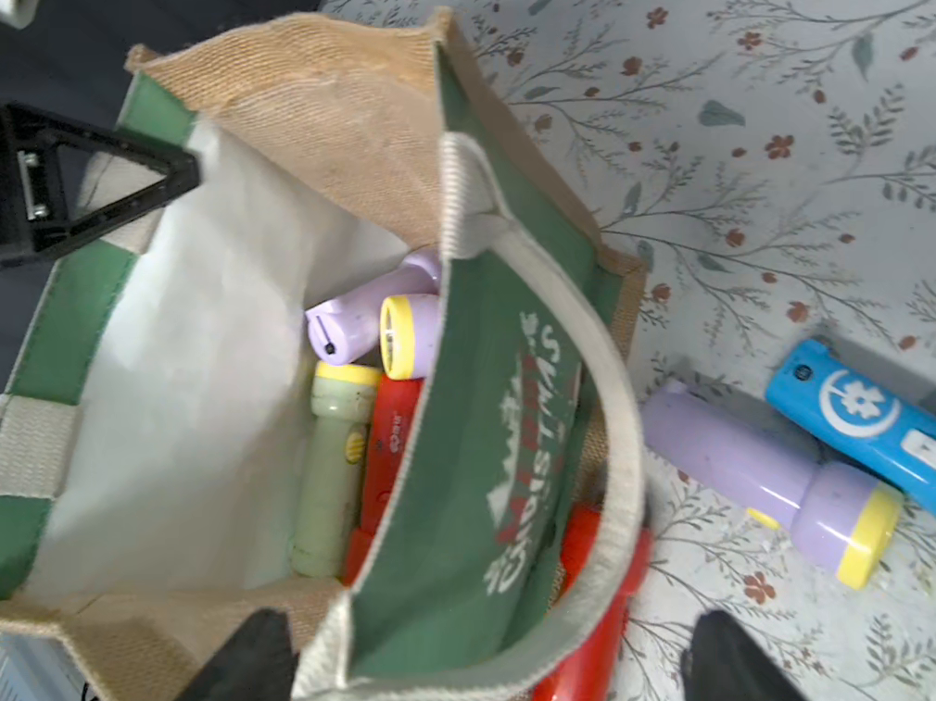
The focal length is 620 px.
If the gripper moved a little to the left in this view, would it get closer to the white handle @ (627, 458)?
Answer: no
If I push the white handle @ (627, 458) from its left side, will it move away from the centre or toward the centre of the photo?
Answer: away from the centre
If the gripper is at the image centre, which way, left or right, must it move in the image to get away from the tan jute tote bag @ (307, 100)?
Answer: right
